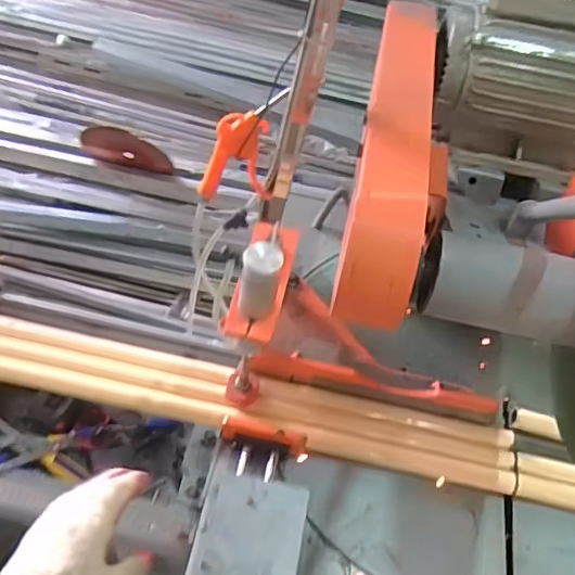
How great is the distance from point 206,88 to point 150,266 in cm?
79.4

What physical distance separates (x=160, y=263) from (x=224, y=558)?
45.24 inches

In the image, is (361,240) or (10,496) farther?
(10,496)

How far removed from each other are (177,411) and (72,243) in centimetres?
117.3

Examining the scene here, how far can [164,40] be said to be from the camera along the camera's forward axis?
2159mm

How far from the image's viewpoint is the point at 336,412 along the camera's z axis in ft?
2.63

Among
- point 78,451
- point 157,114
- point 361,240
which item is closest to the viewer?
point 361,240

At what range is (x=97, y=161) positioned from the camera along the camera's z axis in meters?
1.88

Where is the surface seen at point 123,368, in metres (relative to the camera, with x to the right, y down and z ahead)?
(-0.219, 0.108, 0.816)

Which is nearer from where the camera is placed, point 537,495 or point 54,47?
point 537,495

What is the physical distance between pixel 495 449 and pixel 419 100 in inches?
17.82

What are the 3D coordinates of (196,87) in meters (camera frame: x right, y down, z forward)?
(-0.321, -0.710, 2.170)

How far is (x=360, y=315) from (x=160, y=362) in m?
0.39

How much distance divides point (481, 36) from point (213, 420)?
1.914ft

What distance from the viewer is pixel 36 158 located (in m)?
1.94

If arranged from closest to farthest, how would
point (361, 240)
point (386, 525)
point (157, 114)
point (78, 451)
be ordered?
1. point (361, 240)
2. point (386, 525)
3. point (78, 451)
4. point (157, 114)

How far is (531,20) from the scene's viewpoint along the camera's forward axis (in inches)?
30.87

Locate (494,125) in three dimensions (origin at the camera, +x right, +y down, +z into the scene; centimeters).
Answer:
(27.0, -21.2, 80.0)

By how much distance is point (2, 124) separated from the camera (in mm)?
2057

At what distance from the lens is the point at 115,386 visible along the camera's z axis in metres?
0.79

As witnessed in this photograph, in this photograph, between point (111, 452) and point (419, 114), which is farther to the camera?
point (111, 452)

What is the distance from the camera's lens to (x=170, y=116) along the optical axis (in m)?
2.13

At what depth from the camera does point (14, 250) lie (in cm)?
177.9
